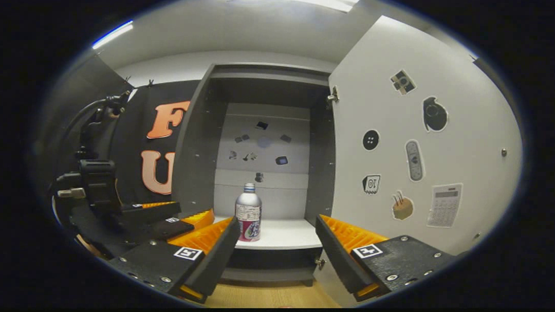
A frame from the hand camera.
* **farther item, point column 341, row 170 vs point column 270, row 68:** Point column 270, row 68.
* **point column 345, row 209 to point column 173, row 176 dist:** 405 mm.
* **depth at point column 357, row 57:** 289 mm.
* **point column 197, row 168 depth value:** 449 mm.
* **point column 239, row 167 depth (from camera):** 675 mm.
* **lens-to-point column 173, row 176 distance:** 333 mm.
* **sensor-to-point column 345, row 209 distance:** 318 mm.
